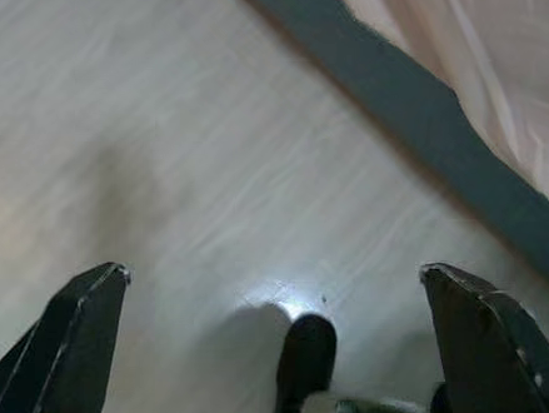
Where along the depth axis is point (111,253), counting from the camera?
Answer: Around 0.669m.
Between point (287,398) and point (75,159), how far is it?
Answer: Around 0.416m.
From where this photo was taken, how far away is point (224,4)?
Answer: Around 0.717m.
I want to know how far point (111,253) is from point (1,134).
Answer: Around 0.223m.
